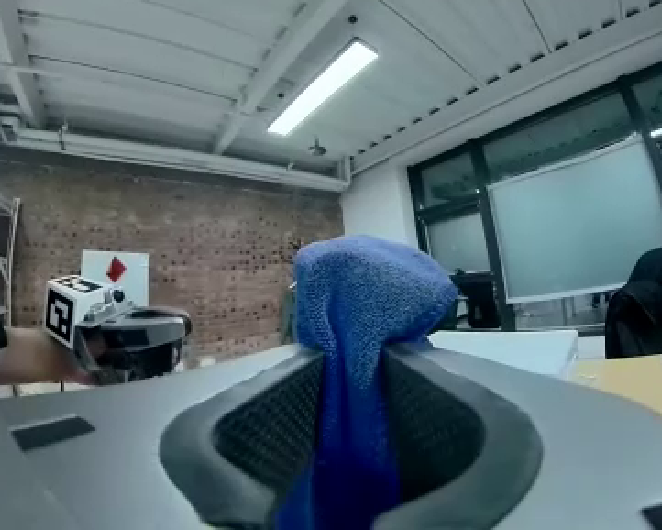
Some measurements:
camera range to the spot at pixel column 294, row 103 (feet): 6.1
distance between the spot at pixel column 189, row 74 and the spot at pixel column 116, row 230 (feet): 5.6
measured depth of the spot at pixel column 529, row 101 (feet): 6.3
the spot at pixel column 116, row 230 vs the spot at pixel column 602, row 217 nearer camera: spot at pixel column 602, row 217
farther from lens, the spot at pixel column 189, row 74 or the spot at pixel column 275, row 215: spot at pixel column 275, row 215
the spot at pixel column 290, row 114 depth value (feet): 6.5
